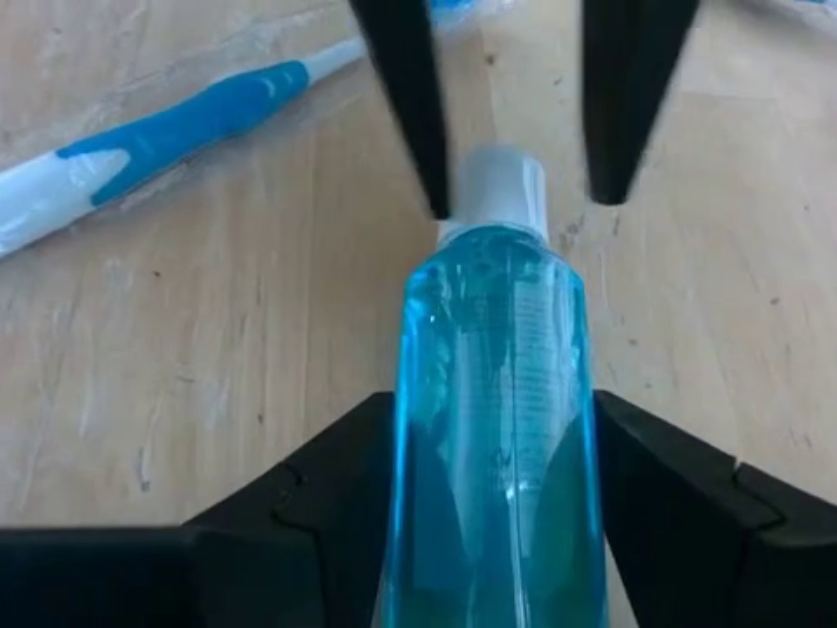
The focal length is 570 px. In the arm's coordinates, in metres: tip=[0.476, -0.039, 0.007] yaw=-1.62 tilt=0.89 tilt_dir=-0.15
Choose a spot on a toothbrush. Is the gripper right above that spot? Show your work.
Toothbrush: pixel (18, 206)
Where the gripper would land: (487, 412)
Offset right in the image ≈ -0.095 m
Offset up in the image ≈ 0.034 m
Image right, in the arm's axes = (cos(yaw), sin(yaw)) = (cos(-1.62), sin(-1.62)) = (-0.049, -0.999)
Image up, in the arm's axes = (-sin(yaw), cos(yaw)) = (0.999, -0.049)
Move = offset right · image right + offset up · image up = -0.095 · (-0.049, -0.999) + 0.034 · (0.999, -0.049) = (0.039, 0.093) m
Goal = tip + move = (0.476, -0.039) + (0.039, 0.093) = (0.515, 0.054) m
Length of the move = √(0.039² + 0.093²) = 0.101 m
Lined up (within 0.02 m)? 0.101 ≥ 0.02, so no
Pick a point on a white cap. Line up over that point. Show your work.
White cap: pixel (503, 182)
Where the gripper would land: (487, 412)
Offset right in the image ≈ 0.000 m
Offset up in the image ≈ 0.038 m
Image right, in the arm's axes = (cos(yaw), sin(yaw)) = (cos(-1.62), sin(-1.62)) = (-0.049, -0.999)
Image up, in the arm's axes = (-sin(yaw), cos(yaw)) = (0.999, -0.049)
Move = offset right · image right + offset up · image up = 0.000 · (-0.049, -0.999) + 0.038 · (0.999, -0.049) = (0.038, -0.002) m
Goal = tip + move = (0.476, -0.039) + (0.038, -0.002) = (0.514, -0.041) m
Length of the move = √(0.038² + (-0.002)²) = 0.038 m
Lined up to begin with (within 0.02 m)? 0.038 ≥ 0.02, so no
